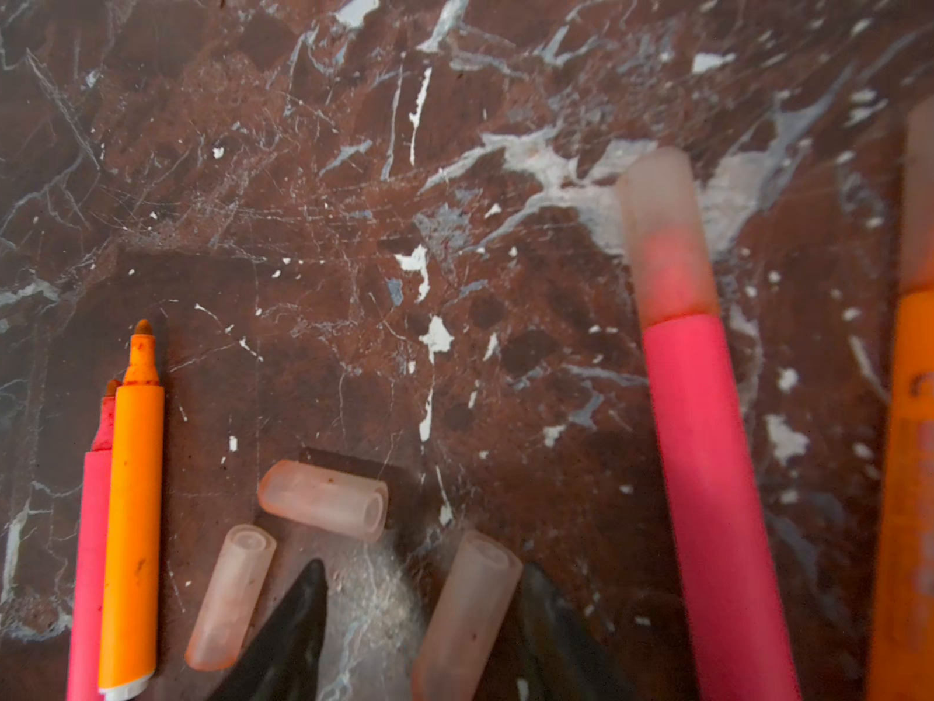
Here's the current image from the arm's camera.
Q: Assuming the capped pink pen at pixel (702, 454) and the uncapped orange pen at pixel (132, 504) were identical in real size, which would cover fewer pixels, the uncapped orange pen at pixel (132, 504) or the capped pink pen at pixel (702, 454)?
A: the uncapped orange pen
Q: If the photo were flipped horizontally, which side would the capped pink pen at pixel (702, 454) be on, left or right?
A: left
Q: After turning the image 90 degrees counterclockwise, is the capped pink pen at pixel (702, 454) above or below the uncapped orange pen at pixel (132, 504)?
A: above
